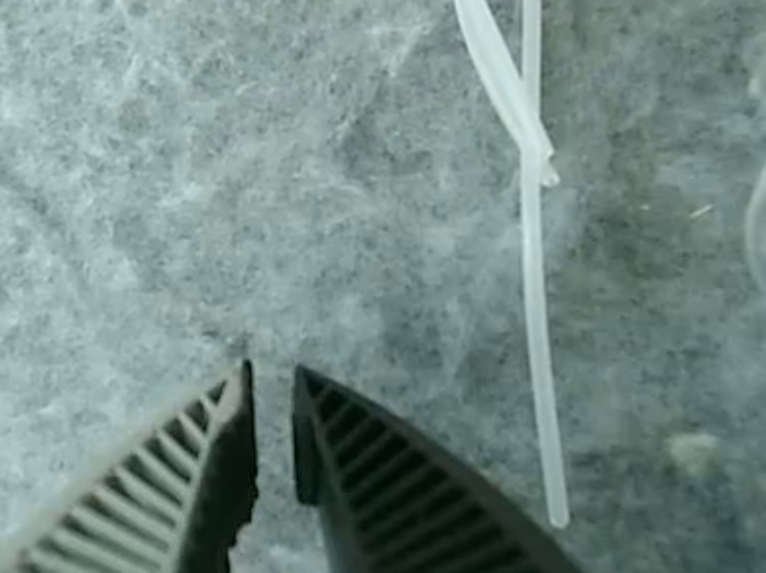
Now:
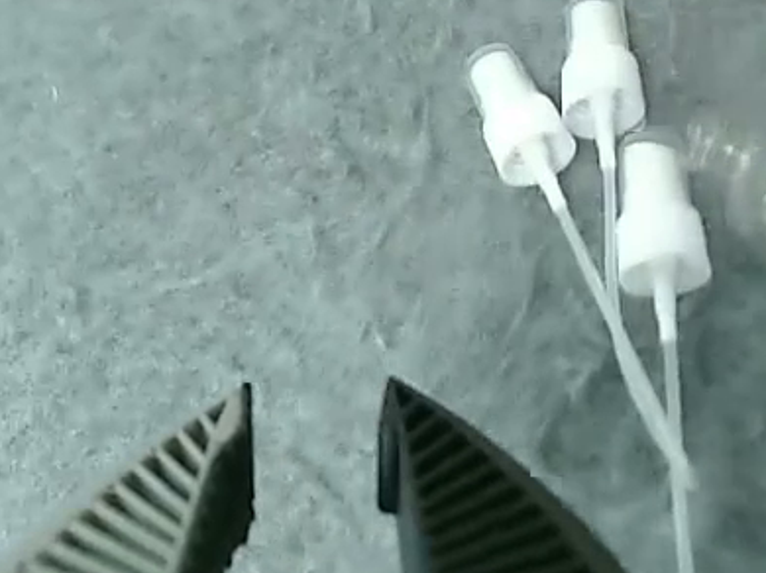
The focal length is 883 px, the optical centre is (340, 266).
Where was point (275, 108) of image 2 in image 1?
out of view
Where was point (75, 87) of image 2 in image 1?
out of view
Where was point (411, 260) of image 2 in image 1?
out of view
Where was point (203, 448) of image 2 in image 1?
on the gripper
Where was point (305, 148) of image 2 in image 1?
out of view
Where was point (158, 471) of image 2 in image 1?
on the gripper
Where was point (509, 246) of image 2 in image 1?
out of view
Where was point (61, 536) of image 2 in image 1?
on the gripper
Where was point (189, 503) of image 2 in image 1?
on the gripper
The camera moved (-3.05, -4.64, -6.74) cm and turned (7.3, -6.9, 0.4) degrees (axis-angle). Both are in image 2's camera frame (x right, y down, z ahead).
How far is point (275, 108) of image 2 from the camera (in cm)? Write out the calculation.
Same point in image 1: out of view, so can't triangulate
Depth by eye ≈ 27.5 cm
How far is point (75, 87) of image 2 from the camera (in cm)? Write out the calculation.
Same point in image 1: out of view, so can't triangulate
Depth by eye ≈ 30.5 cm
